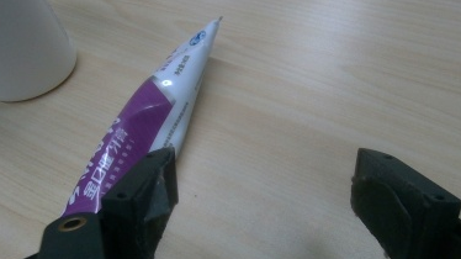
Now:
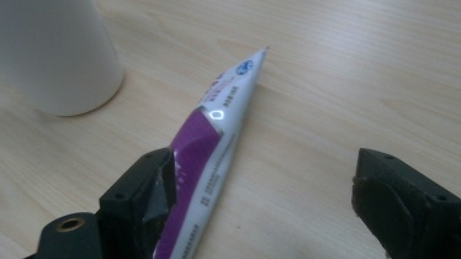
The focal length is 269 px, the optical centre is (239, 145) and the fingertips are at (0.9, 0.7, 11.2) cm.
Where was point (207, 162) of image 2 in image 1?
[158, 131]
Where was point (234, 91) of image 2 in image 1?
[186, 60]
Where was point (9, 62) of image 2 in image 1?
out of view
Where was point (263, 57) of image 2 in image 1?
[216, 27]
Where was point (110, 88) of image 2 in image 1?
[62, 71]
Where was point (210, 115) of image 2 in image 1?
[161, 84]
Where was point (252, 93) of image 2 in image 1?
[205, 62]
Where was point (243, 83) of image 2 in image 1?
[195, 52]
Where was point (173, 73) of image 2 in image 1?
[129, 54]
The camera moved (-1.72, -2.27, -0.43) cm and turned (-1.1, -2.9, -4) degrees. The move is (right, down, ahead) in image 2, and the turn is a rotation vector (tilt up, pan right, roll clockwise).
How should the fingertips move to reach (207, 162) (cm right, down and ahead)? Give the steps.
In image 1: (158, 131)
Lens distortion: small
Corrected for the turn = (158, 131) rotated by (1.1, 2.9, 4) degrees = (174, 121)
Disparity in y = 121 - 162 = -41 px
Pixels from centre = 121 - 145 = -24 px
Depth = (focal length * move down - pixels from centre * move ahead) / disparity = (269 * (-2.27) - (-24) * (-0.43)) / (-41) = (-610.63 - 10.32) / (-41) = -620.95 / (-41) = 15.1 cm
Right of the camera = (x - centre x) * depth / focal length = (207 - 239) * 15.1 / 269 = -1.8 cm
Down from the camera = (y - centre y) * depth / focal length = (162 - 145) * 15.1 / 269 = 1.0 cm
Offset = (right, down, depth) - fingertips = (-1.8, 1.0, 15.1) - (0.9, 0.7, 11.2) = (-2.7, 0.3, 3.9) cm
If I closed now, would that point be between the fingertips? no
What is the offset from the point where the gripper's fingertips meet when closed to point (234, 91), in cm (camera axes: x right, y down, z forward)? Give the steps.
In image 1: (186, 60)
Lens distortion: small
Corrected for the turn = (186, 60) rotated by (1.1, 2.9, 4) degrees = (206, 52)
Disparity in y = 52 - 91 = -39 px
Pixels from centre = 52 - 145 = -93 px
Depth = (focal length * move down - pixels from centre * move ahead) / disparity = (269 * (-2.27) - (-93) * (-0.43)) / (-39) = (-610.63 - 39.99) / (-39) = -650.62 / (-39) = 16.7 cm
Right of the camera = (x - centre x) * depth / focal length = (234 - 239) * 16.7 / 269 = -0.3 cm
Down from the camera = (y - centre y) * depth / focal length = (91 - 145) * 16.7 / 269 = -3.4 cm
Offset = (right, down, depth) - fingertips = (-0.3, -3.4, 16.7) - (0.9, 0.7, 11.2) = (-1.2, -4.1, 5.5) cm
If I closed now, would that point be between the fingertips? no
